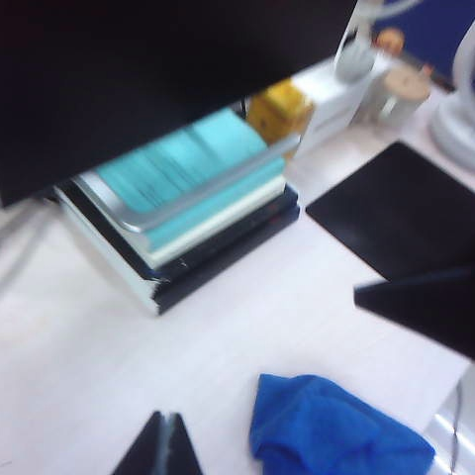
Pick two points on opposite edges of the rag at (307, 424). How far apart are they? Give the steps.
Real size ≈ 18.3 cm
Endpoints: (250, 424), (402, 424)
Size in the image = 402 − 250 = 152 px
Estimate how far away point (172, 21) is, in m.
0.38
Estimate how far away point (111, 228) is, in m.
0.58
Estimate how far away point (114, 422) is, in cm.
49.7
